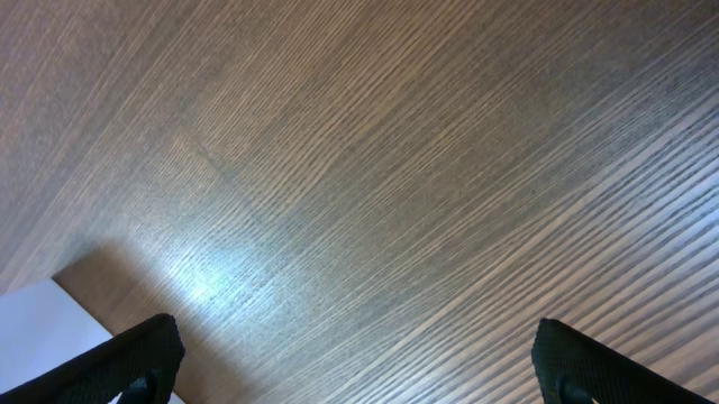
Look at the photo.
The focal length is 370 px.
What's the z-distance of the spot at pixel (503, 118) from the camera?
21.7 cm.
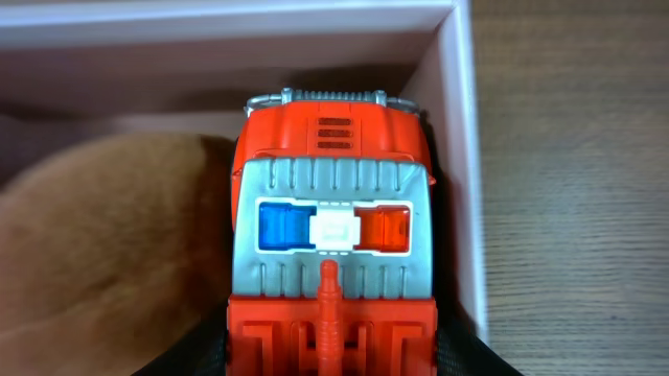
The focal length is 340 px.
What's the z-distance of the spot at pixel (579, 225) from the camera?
17.1 cm.
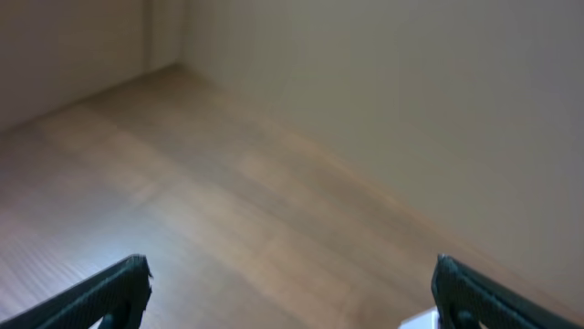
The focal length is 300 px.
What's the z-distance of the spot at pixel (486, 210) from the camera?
64.6 cm.
